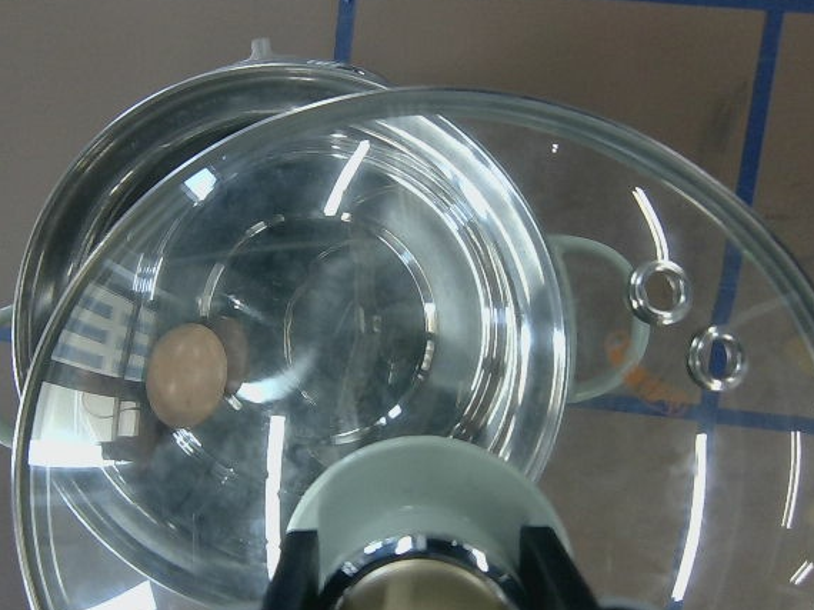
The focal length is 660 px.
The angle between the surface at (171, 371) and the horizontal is 76 degrees.
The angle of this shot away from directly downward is 6 degrees.
